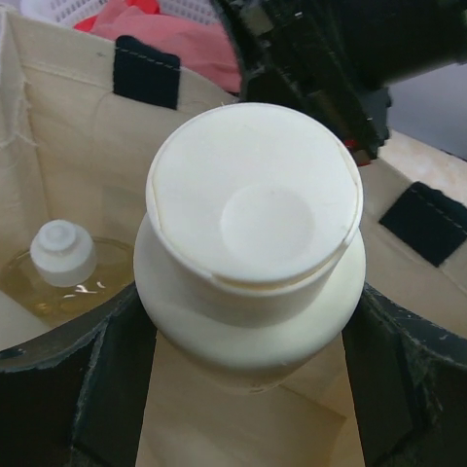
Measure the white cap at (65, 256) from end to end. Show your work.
True size ≈ 3.6 cm
Edges: (48, 222), (79, 283)
Apparent size = √((79 - 48)² + (283 - 222)²) = 68 px
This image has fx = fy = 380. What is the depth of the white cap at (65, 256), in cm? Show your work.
Depth = focal length × true size / apparent size = 380 × 3.6 / 68 = 20.1 cm
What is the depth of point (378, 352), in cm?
9.9
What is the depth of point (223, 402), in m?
0.34
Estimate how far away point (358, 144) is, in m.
0.16
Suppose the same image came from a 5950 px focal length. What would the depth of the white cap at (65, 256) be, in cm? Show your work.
Depth = focal length × true size / apparent size = 5950 × 3.6 / 68 = 315.0 cm
